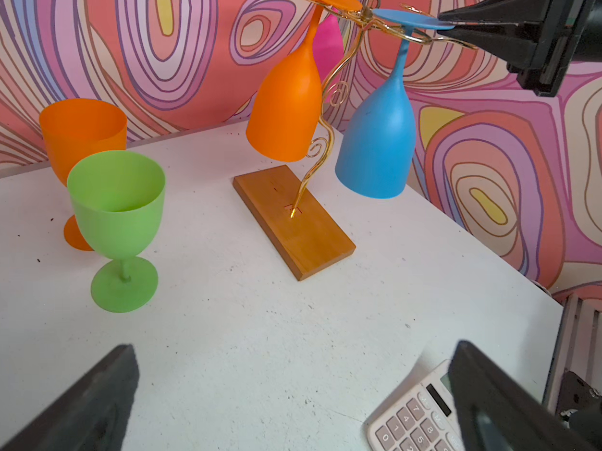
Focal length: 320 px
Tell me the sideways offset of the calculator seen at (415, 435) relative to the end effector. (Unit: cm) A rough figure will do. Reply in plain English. From here, 14cm right.
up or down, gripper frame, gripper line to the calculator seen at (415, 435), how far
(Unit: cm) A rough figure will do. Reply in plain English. A correction of 31cm down.
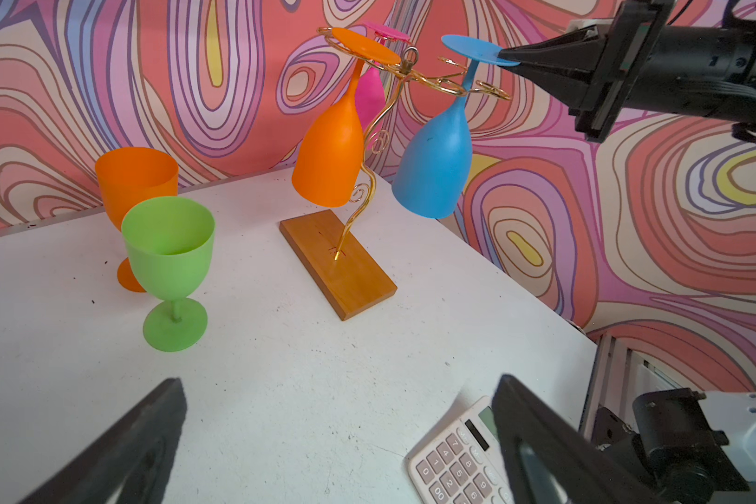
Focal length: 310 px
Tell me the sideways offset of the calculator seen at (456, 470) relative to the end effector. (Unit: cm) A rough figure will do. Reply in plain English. From here, 14cm right.
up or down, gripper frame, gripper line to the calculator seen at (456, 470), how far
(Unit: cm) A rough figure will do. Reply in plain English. A correction of 31cm down.
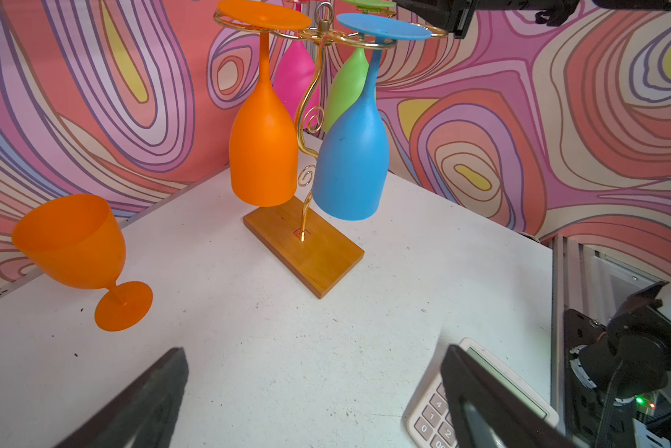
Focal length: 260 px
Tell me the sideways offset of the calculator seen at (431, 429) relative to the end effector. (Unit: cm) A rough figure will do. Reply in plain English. From here, 15cm right.
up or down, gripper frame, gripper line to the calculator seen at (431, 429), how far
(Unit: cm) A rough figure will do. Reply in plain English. A correction of 26cm down.
